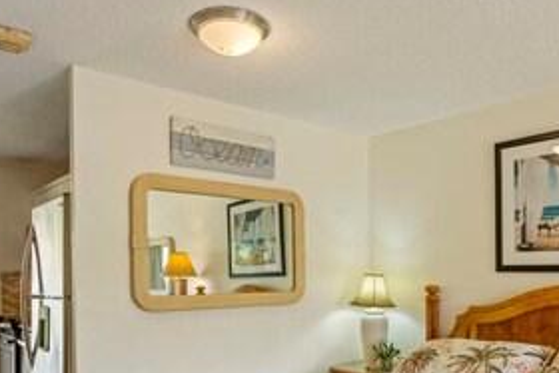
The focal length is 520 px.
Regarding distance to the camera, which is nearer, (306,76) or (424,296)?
(306,76)

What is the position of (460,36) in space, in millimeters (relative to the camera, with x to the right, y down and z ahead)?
(820, -648, 2425)

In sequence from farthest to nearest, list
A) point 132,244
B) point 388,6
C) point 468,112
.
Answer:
point 468,112, point 132,244, point 388,6

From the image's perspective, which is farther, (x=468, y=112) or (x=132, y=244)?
(x=468, y=112)

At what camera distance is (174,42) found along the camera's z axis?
2549mm

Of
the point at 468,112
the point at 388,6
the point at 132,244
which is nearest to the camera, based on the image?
the point at 388,6

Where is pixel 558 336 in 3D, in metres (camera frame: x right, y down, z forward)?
(1.54, 0.82, 2.67)

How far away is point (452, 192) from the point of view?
11.3 ft

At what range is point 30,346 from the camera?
3.36m

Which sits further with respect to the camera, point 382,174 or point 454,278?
point 382,174

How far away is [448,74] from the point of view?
2.86 meters

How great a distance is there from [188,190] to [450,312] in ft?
6.08

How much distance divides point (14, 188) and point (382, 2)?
4158 mm

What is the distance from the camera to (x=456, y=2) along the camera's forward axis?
7.02ft

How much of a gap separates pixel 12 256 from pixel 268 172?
2.96 m

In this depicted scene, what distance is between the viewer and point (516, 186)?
3.05 m

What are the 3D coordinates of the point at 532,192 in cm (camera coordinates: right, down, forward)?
(148, 5, 297)

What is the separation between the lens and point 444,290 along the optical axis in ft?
11.1

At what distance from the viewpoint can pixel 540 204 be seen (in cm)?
292

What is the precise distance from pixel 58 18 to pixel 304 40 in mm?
1021

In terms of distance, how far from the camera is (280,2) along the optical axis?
2185mm

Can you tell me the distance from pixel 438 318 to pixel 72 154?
2.41 meters

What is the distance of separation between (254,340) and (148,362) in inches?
27.9
